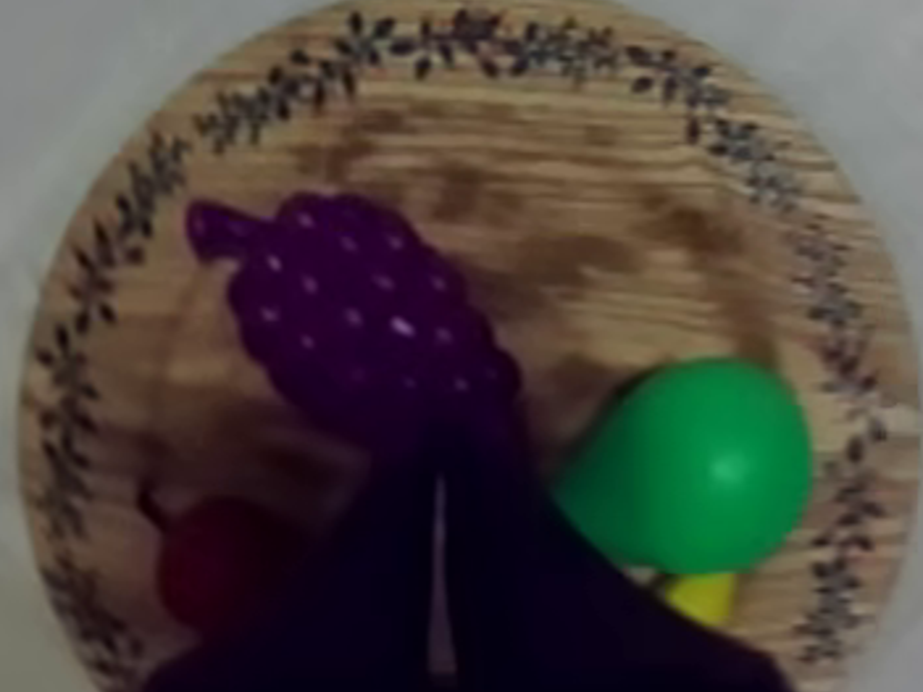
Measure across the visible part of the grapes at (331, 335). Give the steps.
Actual size: about 6.7 cm
Edge pixels: (266, 375), (448, 264)
Size in the image = sqrt((448 - 266)^2 + (375 - 264)^2) = 213 px
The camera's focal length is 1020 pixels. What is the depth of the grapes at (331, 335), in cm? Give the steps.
Distance from the camera = focal length * actual size / size in the image = 1020 * 6.7 / 213 = 32.1 cm
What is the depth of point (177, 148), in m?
0.367
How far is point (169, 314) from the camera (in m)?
0.364
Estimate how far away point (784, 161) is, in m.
0.336
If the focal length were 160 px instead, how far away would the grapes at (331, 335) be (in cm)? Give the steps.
Distance from the camera = focal length * actual size / size in the image = 160 * 6.7 / 213 = 5.0 cm
